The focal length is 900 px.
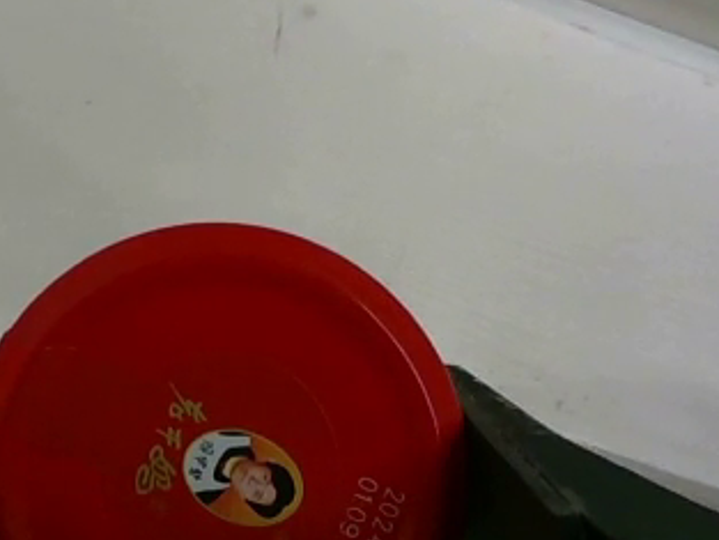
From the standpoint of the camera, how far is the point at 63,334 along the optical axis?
111 millimetres

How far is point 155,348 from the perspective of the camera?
0.372 feet

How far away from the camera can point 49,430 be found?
109mm

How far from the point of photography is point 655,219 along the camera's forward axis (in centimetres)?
45.8

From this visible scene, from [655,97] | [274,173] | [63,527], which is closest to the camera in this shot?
[63,527]

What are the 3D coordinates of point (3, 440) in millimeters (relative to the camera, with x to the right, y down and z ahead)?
(-45, 21, 108)

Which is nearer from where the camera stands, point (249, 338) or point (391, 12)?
point (249, 338)

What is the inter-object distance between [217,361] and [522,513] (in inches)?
1.63

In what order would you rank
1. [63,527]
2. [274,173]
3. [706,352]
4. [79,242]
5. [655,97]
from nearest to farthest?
[63,527] → [79,242] → [274,173] → [706,352] → [655,97]

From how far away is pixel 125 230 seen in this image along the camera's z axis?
0.385 metres

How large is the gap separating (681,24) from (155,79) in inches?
11.32

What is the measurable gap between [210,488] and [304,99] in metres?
0.336

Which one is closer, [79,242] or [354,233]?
[79,242]

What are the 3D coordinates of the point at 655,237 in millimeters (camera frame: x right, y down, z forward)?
(142, -15, 455)

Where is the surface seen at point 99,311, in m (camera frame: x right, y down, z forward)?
(-0.034, 0.005, 0.113)

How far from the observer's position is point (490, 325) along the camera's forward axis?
16.37 inches

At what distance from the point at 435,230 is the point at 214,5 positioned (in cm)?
15.4

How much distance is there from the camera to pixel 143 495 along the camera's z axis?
0.110m

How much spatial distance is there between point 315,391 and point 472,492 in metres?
0.026

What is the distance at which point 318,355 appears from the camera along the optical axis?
11.7 cm

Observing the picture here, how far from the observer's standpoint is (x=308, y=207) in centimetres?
41.1

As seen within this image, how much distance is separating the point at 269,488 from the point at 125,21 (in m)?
0.354

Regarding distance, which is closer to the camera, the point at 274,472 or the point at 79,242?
the point at 274,472
